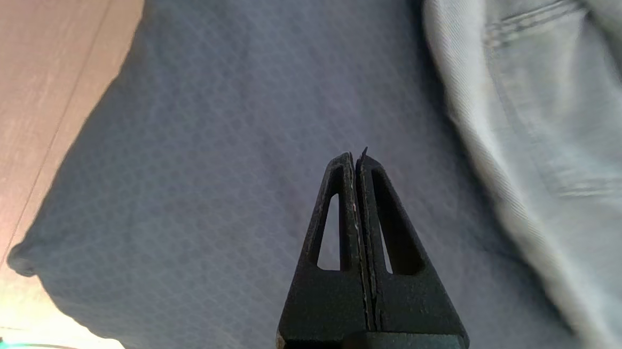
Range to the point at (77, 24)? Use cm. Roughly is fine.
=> Approx. 78 centimeters
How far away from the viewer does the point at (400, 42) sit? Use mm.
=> Approx. 227 millimeters
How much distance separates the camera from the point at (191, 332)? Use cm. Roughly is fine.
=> Approx. 21 centimeters
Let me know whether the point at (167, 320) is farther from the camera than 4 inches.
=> Yep
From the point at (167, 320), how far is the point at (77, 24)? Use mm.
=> Approx. 824 millimeters
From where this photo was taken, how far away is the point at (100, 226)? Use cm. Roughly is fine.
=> Approx. 20 centimeters
